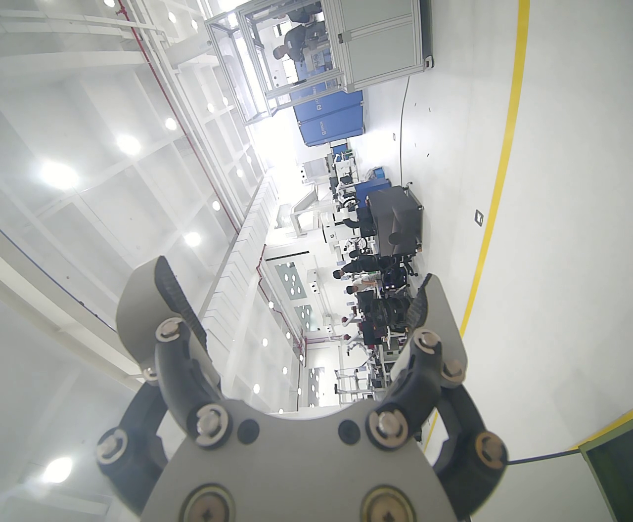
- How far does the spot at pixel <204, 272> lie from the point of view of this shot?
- about 564.2 cm
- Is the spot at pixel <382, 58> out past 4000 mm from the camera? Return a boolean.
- false
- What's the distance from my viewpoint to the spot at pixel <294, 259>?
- about 736.8 cm
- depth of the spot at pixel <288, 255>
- about 736.1 cm
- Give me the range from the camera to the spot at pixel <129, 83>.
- about 425.8 cm
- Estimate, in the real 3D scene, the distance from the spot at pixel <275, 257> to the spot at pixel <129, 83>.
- about 520.0 cm
